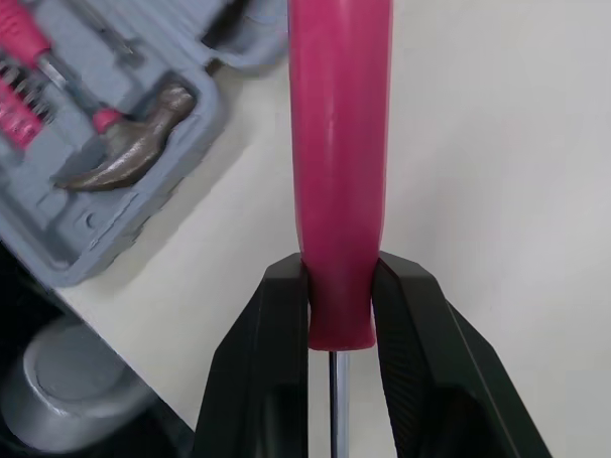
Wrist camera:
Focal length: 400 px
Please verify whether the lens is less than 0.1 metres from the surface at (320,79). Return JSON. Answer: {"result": true}
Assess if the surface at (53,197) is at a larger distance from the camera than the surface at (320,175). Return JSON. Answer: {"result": true}
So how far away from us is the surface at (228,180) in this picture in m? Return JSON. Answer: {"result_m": 0.179}
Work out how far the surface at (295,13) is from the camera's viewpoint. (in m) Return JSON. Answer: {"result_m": 0.079}
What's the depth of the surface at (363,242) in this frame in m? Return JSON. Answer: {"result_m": 0.087}
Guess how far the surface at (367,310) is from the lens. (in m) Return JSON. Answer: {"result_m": 0.094}
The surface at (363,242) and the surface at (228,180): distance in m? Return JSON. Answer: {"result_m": 0.106}
